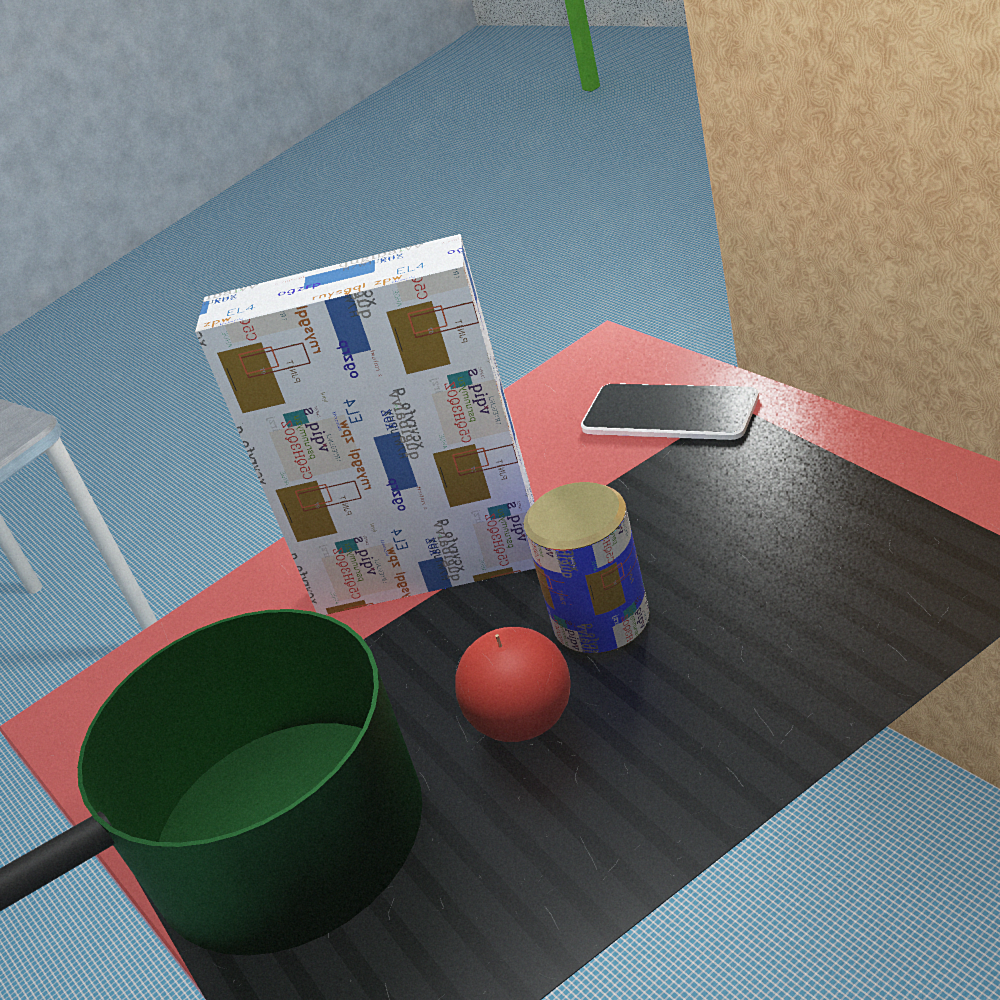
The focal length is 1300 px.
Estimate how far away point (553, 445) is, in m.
1.19
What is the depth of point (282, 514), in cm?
101.0
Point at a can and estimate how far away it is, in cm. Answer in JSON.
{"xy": [587, 567], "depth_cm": 90.8}
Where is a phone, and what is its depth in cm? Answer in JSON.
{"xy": [671, 411], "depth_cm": 117.3}
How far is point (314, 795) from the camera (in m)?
0.76
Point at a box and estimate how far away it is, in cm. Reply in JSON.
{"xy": [375, 423], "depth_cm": 96.6}
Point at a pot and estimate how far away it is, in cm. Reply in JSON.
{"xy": [233, 768], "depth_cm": 95.3}
